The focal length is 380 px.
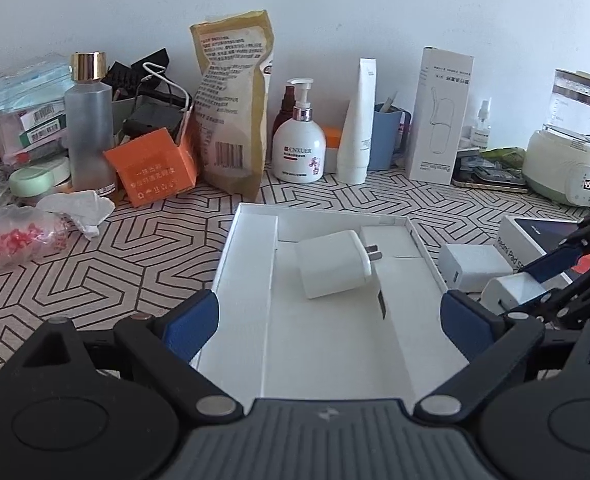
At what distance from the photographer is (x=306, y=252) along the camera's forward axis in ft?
1.04

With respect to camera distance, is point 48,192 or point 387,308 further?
point 48,192

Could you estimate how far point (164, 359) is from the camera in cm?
7.9

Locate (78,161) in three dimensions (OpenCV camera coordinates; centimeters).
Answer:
(-24.3, -8.1, 37.1)

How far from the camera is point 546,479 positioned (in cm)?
3.7

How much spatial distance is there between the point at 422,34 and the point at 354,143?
266mm

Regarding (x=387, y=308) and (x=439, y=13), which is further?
(x=439, y=13)

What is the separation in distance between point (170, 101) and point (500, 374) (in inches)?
22.40

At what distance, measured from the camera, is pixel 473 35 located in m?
0.58

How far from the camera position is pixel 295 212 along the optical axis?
375 mm

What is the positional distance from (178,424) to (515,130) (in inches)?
32.63

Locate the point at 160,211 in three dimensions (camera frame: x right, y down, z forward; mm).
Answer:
(-158, -31, 429)

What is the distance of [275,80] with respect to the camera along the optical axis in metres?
0.59

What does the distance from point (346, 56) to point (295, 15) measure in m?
0.11

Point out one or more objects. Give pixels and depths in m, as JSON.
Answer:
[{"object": "table", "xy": [127, 247], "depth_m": 0.358}, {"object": "white charger", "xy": [332, 263], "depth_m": 0.302}, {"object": "open white box tray", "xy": [332, 350], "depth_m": 0.263}]

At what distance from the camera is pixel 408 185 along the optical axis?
0.58m

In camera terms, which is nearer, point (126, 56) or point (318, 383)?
point (318, 383)

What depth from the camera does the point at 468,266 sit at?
322 millimetres
